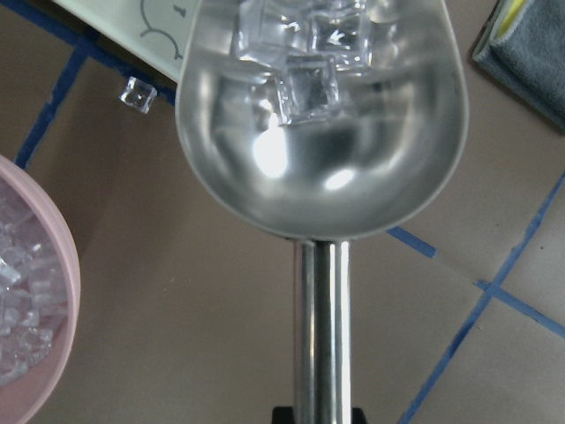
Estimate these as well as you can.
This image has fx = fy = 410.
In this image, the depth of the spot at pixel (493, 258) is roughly 0.375 m.
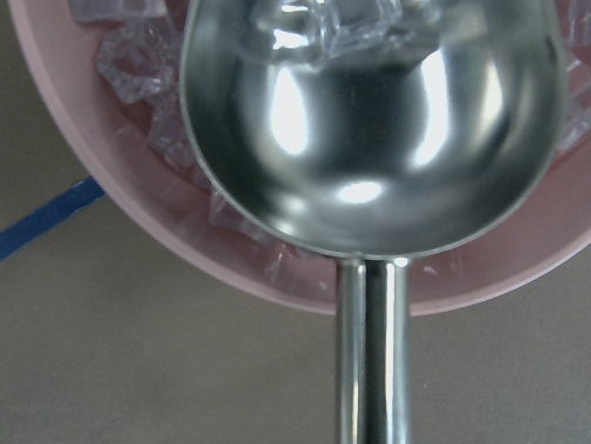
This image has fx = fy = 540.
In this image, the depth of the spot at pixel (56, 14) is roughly 0.152 m.
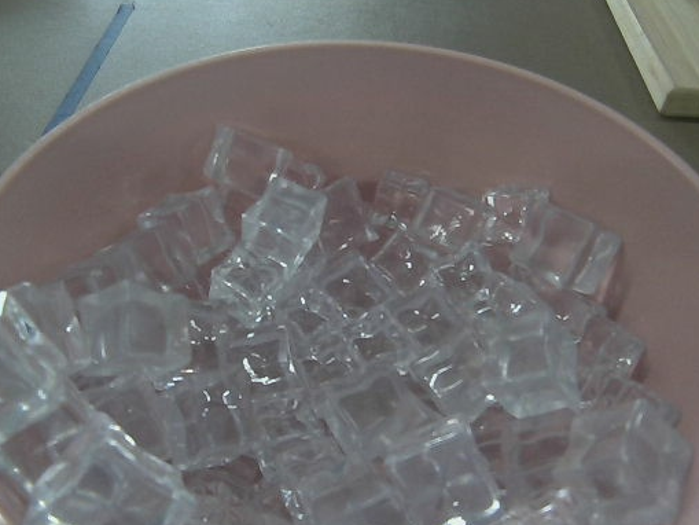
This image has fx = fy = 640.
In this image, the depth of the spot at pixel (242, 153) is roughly 0.230 m.
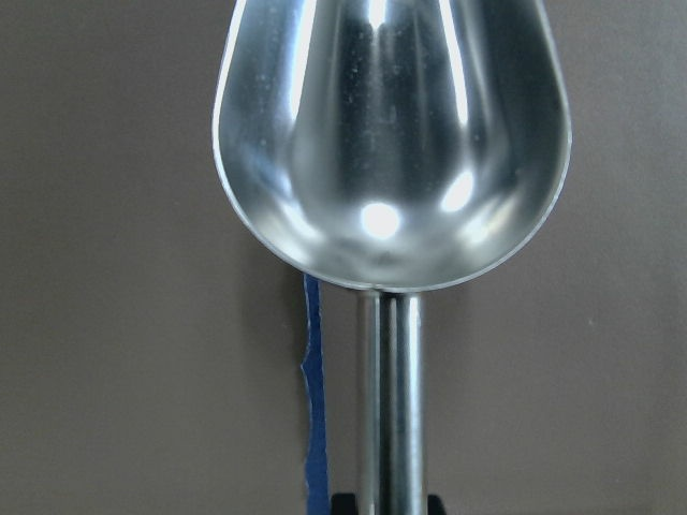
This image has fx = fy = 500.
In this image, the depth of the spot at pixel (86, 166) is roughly 0.216 m.
